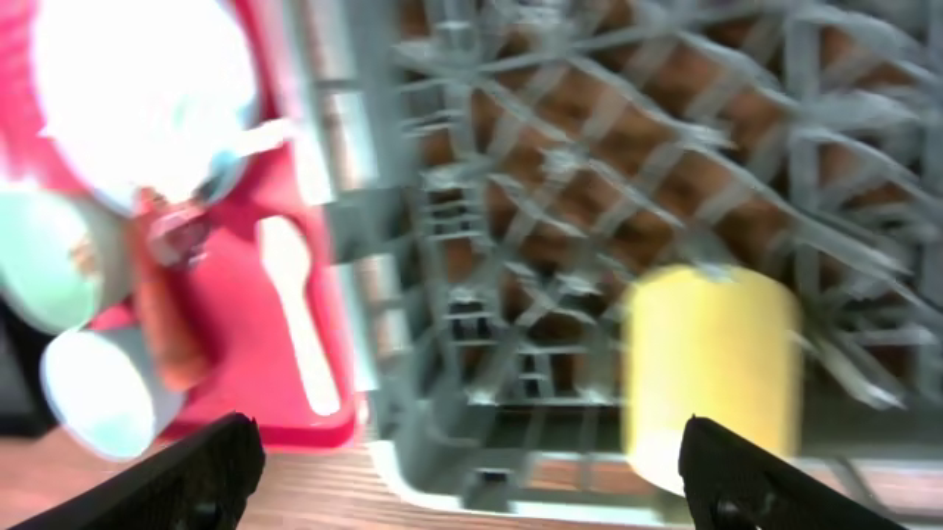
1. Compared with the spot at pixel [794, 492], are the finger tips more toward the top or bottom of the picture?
Top.
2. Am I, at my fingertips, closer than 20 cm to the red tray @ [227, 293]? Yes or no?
No.
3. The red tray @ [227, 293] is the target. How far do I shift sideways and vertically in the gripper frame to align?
Left by 19.4 cm, down by 10.9 cm.
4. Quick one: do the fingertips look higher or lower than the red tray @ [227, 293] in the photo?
Lower.
